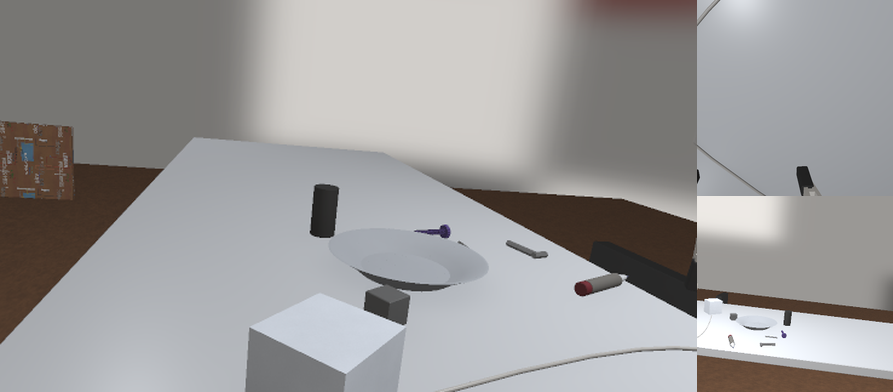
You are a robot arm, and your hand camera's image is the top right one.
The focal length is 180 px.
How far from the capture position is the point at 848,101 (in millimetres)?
207

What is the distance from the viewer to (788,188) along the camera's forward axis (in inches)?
9.57

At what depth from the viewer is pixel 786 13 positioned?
17.3 cm

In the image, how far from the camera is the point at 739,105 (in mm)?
200

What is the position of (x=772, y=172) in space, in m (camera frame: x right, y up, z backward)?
(-0.029, -0.095, -0.234)

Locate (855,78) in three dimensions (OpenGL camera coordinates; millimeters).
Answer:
(60, 20, -199)

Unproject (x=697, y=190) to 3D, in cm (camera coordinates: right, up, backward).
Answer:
(-13.3, -12.8, -23.8)

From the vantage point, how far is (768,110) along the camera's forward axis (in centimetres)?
20.4

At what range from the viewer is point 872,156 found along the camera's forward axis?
9.15 inches

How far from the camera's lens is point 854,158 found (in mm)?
232

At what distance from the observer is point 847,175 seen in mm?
240

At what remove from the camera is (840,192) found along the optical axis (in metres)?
0.249
